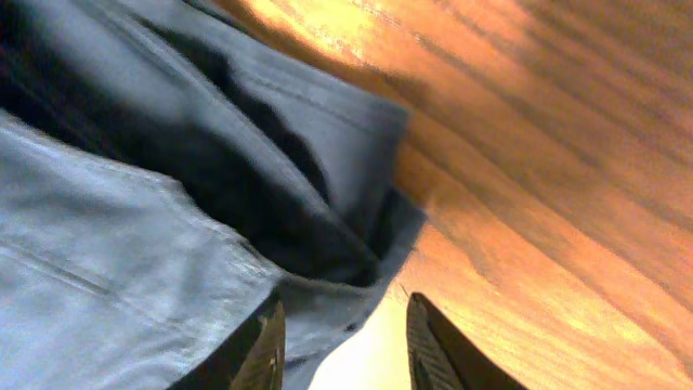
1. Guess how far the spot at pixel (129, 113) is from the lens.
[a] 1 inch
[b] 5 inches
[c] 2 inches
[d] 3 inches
b
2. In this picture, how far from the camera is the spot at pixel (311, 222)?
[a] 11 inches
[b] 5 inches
b
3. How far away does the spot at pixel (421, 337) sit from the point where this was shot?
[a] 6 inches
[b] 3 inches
b
